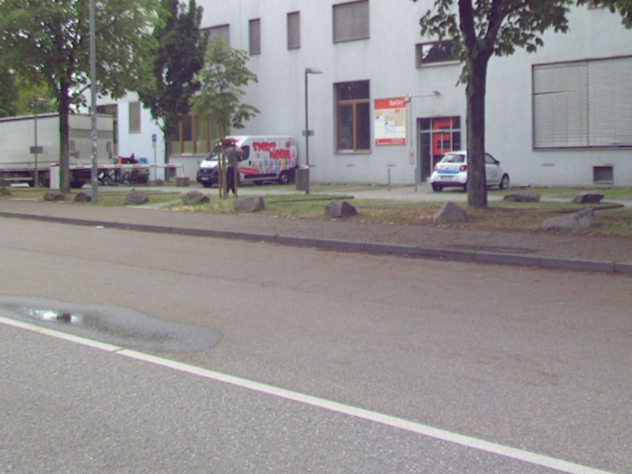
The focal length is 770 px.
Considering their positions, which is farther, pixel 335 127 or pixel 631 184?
pixel 335 127

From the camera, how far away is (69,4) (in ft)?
87.1

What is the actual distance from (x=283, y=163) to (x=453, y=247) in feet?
90.5

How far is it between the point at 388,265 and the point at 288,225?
510 centimetres

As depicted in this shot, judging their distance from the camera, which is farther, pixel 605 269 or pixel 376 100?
pixel 376 100

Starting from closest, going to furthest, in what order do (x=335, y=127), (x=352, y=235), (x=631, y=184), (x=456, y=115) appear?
(x=352, y=235) < (x=631, y=184) < (x=456, y=115) < (x=335, y=127)

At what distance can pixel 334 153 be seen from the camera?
3801 cm

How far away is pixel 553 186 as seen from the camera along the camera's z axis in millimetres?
30542

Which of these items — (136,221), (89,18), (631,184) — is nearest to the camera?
(136,221)

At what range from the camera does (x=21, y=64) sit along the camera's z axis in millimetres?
23781

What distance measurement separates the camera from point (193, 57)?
3922 cm

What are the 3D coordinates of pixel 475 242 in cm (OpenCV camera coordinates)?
(253, 7, 1218)

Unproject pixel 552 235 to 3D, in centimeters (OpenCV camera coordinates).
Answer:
(389, -3, 1261)

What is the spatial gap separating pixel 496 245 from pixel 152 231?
7468 mm

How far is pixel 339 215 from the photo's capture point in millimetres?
16078

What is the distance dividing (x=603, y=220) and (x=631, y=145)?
16829 mm

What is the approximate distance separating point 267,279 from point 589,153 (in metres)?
23.1

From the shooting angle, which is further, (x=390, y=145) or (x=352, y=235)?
(x=390, y=145)

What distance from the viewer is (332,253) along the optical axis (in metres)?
12.1

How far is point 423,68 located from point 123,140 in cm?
2315

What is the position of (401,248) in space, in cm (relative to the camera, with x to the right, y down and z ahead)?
(130, 16, 1167)

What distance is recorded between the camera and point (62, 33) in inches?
960

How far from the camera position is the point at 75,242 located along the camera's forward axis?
14.6 metres
